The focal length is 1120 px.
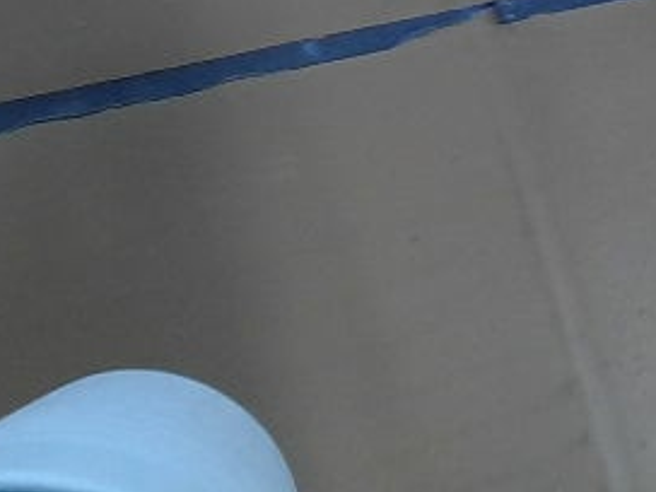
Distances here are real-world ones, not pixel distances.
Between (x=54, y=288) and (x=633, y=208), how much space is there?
9.32 inches

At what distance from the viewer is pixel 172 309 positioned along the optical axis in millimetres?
374

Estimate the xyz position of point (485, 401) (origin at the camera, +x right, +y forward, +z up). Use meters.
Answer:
(0.058, 0.418, -0.058)

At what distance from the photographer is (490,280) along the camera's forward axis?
16.83 inches

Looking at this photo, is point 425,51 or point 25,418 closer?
point 25,418

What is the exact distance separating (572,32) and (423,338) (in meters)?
0.146

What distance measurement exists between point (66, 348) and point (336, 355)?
9.6cm

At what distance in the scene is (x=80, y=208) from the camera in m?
0.367

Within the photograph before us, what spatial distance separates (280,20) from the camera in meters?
0.410

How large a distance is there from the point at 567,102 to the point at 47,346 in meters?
0.231

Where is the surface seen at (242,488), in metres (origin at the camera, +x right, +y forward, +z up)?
(-0.012, 0.161, -0.035)

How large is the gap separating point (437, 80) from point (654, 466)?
17.2 centimetres

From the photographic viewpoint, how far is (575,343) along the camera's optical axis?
17.25 inches

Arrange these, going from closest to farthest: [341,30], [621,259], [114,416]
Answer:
1. [114,416]
2. [341,30]
3. [621,259]

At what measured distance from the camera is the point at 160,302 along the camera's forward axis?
372mm

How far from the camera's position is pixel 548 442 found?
426mm

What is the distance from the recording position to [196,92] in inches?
15.40

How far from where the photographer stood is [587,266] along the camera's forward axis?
17.61 inches

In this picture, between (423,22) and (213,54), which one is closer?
(213,54)

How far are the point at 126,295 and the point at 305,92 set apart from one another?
10.1 centimetres

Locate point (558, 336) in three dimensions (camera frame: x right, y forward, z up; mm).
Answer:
(88, 436, -35)

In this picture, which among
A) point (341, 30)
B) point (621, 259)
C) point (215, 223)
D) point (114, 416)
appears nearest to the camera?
point (114, 416)

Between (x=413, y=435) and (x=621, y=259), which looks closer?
(x=413, y=435)
